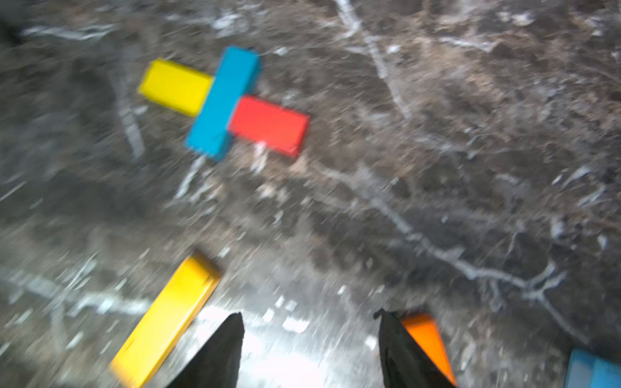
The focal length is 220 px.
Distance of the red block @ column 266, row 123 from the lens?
17.8 centimetres

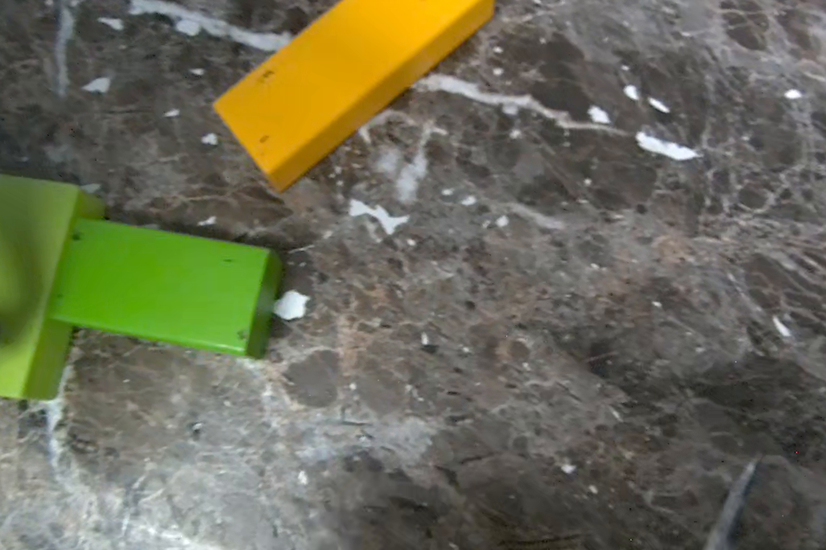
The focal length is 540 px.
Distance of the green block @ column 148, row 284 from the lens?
15.4 centimetres

